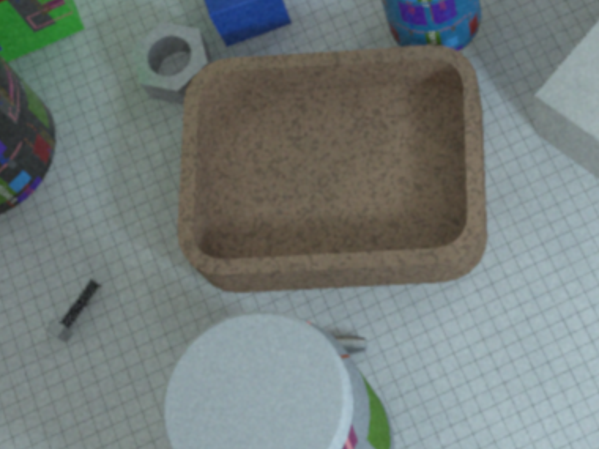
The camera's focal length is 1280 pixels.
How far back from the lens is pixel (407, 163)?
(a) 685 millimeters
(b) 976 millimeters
a
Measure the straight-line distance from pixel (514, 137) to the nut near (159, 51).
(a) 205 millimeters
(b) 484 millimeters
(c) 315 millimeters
a
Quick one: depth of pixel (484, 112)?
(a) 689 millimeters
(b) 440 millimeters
a
